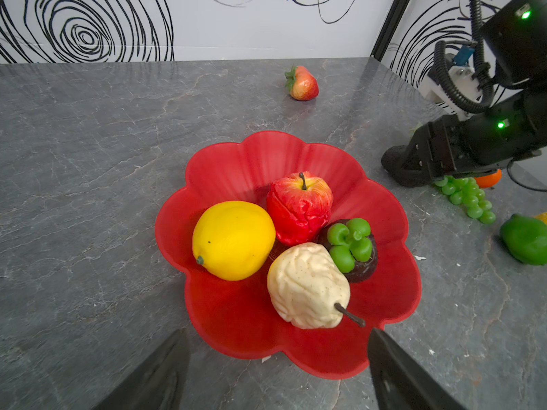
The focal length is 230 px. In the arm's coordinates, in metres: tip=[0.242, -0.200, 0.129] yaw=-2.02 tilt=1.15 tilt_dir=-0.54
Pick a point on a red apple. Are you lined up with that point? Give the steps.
Red apple: at (298, 198)
Where the gripper would land if lowered straight down: (246, 373)
Error right in the image ≈ 0.032 m
Error up in the image ≈ 0.124 m
Image right, in the arm's axes = (cos(yaw), sin(yaw)) = (cos(-2.02), sin(-2.02)) = (-0.434, -0.901)
Image up, in the arm's axes = (-sin(yaw), cos(yaw)) = (0.901, -0.434)
Move = error right × image right + error up × image up = 0.032 × (-0.434, -0.901) + 0.124 × (0.901, -0.434) = (0.098, -0.083) m
Target = tip + move = (0.242, -0.200) + (0.098, -0.083) = (0.340, -0.283) m
Length of the move = √(0.098² + (-0.083)²) = 0.128 m
Lined up (within 0.02 m)? 0.128 ≥ 0.02, so no
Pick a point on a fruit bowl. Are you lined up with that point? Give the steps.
Fruit bowl: at (232, 171)
Where the gripper would land if lowered straight down: (246, 373)
Error right in the image ≈ -0.034 m
Error up in the image ≈ 0.189 m
Image right, in the arm's axes = (cos(yaw), sin(yaw)) = (cos(-2.02), sin(-2.02)) = (-0.434, -0.901)
Image up, in the arm's axes = (-sin(yaw), cos(yaw)) = (0.901, -0.434)
Move = error right × image right + error up × image up = -0.034 × (-0.434, -0.901) + 0.189 × (0.901, -0.434) = (0.185, -0.051) m
Target = tip + move = (0.242, -0.200) + (0.185, -0.051) = (0.427, -0.251) m
Length of the move = √(0.185² + (-0.051)²) = 0.192 m
Lined up (within 0.02 m)? 0.192 ≥ 0.02, so no
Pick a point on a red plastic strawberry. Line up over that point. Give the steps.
Red plastic strawberry: at (301, 81)
Where the gripper would land if lowered straight down: (246, 373)
Error right in the image ≈ 0.063 m
Error up in the image ≈ 0.426 m
Image right, in the arm's axes = (cos(yaw), sin(yaw)) = (cos(-2.02), sin(-2.02)) = (-0.434, -0.901)
Image up, in the arm's axes = (-sin(yaw), cos(yaw)) = (0.901, -0.434)
Move = error right × image right + error up × image up = 0.063 × (-0.434, -0.901) + 0.426 × (0.901, -0.434) = (0.356, -0.242) m
Target = tip + move = (0.242, -0.200) + (0.356, -0.242) = (0.598, -0.442) m
Length of the move = √(0.356² + (-0.242)²) = 0.430 m
Lined up already (within 0.02 m)? 0.430 ≥ 0.02, so no
